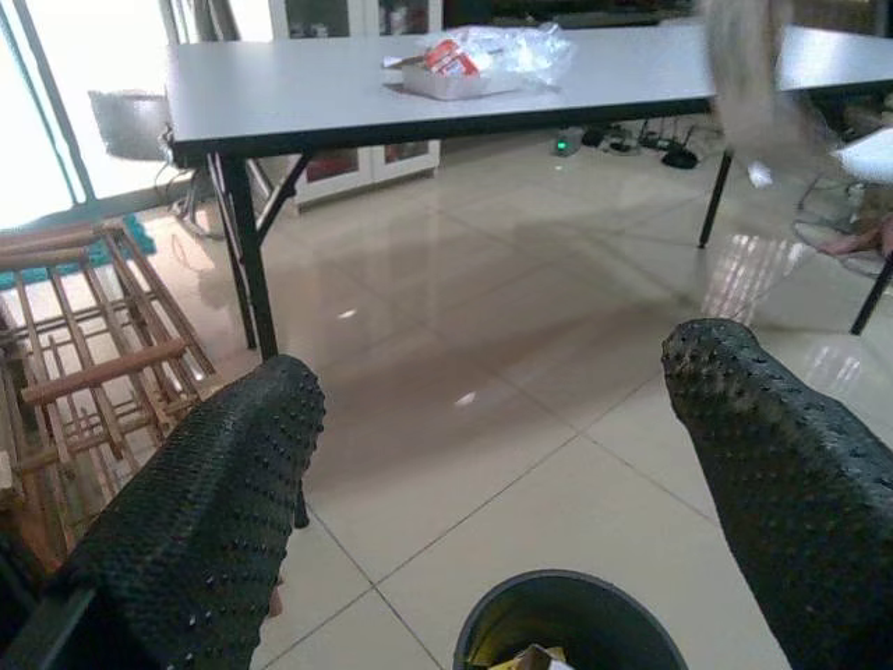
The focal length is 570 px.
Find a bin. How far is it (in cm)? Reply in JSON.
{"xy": [567, 628], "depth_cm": 73.7}
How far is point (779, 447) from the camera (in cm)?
7.1
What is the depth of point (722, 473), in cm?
8.2
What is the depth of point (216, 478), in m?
0.064
